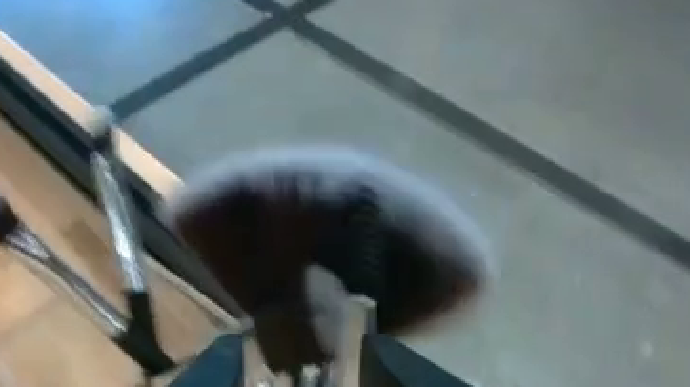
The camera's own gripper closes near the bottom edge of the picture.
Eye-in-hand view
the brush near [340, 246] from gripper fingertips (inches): 1.2
